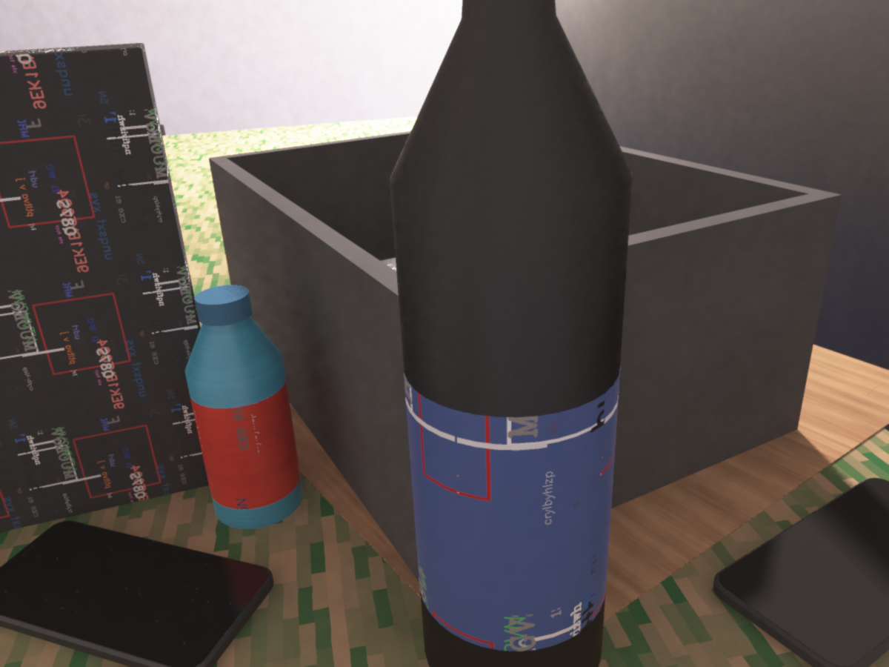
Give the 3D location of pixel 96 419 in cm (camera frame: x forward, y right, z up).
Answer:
(45.3, -21.4, -5.3)

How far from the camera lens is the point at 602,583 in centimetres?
32.5

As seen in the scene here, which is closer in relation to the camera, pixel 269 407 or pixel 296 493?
pixel 269 407

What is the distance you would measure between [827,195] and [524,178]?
310 mm

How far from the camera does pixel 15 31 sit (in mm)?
3790

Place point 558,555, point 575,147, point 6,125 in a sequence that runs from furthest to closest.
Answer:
point 6,125 > point 558,555 > point 575,147

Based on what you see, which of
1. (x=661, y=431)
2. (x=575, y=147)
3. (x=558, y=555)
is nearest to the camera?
(x=575, y=147)

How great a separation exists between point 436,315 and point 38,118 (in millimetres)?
263

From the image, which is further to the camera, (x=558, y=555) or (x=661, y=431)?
(x=661, y=431)

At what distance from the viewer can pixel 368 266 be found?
37.2cm

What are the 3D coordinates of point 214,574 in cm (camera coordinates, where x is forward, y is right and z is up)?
(40.7, -12.7, -13.3)

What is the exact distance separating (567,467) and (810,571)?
0.659 feet

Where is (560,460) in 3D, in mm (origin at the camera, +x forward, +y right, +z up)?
(274, 43, -47)

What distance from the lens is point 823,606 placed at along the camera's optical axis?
36.8 cm

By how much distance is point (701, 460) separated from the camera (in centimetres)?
48.3

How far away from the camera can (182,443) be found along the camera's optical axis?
18.80 inches

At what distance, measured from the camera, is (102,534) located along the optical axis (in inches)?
17.40

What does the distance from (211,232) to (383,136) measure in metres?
0.433

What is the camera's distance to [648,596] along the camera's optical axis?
1.278 ft

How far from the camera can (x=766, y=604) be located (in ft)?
1.217

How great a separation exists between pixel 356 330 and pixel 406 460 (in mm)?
75

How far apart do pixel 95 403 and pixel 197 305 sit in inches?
4.00

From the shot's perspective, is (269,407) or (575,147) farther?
(269,407)
